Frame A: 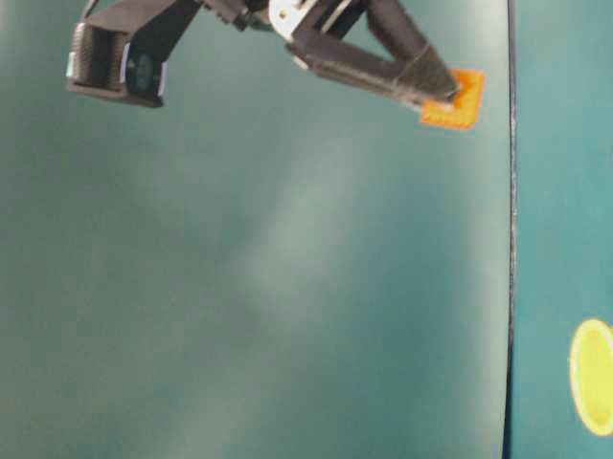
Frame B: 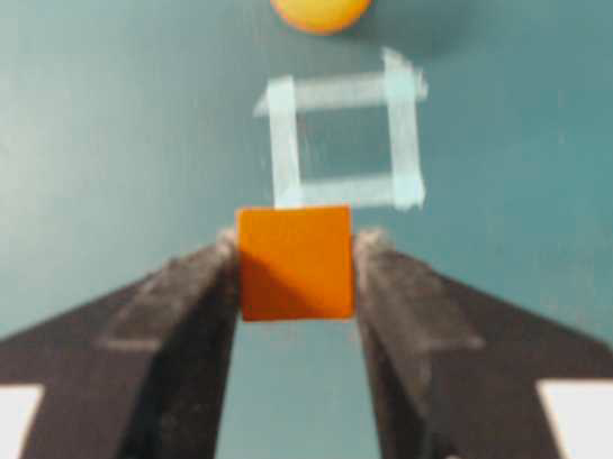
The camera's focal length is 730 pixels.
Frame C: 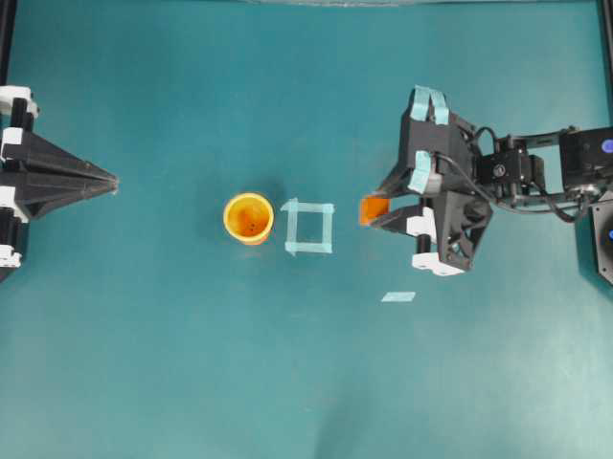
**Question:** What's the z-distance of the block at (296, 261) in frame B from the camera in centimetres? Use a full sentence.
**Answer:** The estimated depth of the block at (296, 261) in frame B from the camera is 15.4 cm.

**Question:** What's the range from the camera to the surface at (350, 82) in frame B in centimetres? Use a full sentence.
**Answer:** From the lens, the surface at (350, 82) in frame B is about 32.9 cm away.

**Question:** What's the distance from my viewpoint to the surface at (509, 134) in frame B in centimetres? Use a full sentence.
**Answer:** The surface at (509, 134) in frame B has a depth from the camera of 32.0 cm.

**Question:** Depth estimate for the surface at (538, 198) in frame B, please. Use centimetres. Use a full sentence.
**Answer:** Looking through the camera, the surface at (538, 198) in frame B is about 31.5 cm away.

